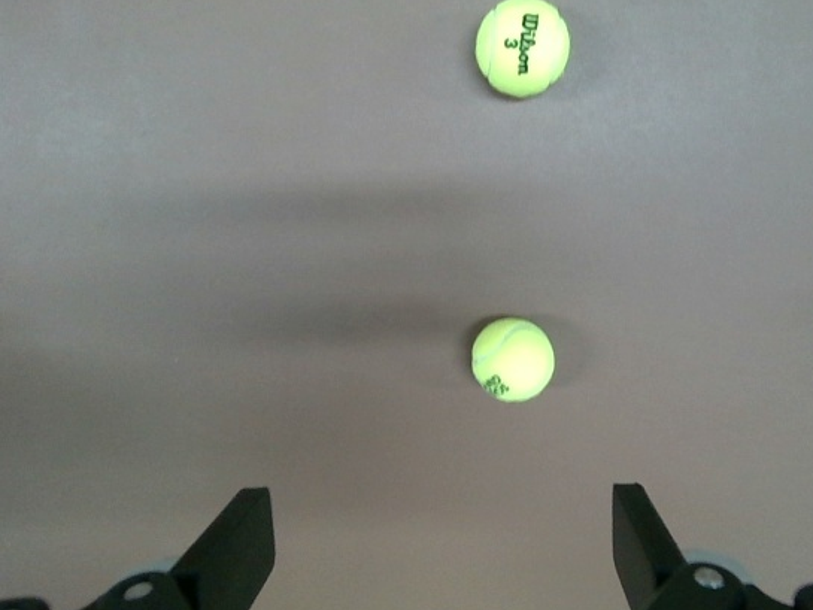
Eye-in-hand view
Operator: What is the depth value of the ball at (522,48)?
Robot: 395 mm.
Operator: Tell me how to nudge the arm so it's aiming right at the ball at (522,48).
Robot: Right by 42 mm, up by 194 mm.
